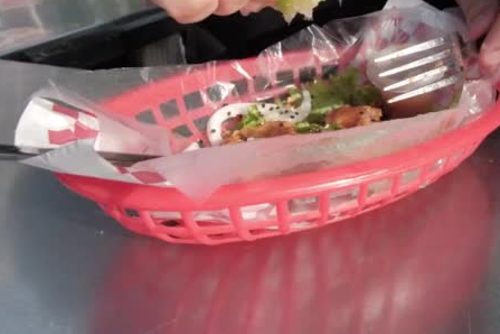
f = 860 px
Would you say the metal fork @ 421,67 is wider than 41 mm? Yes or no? No
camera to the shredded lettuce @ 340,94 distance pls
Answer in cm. 49 cm.
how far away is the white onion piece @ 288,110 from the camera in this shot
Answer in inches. It's 19 in away.
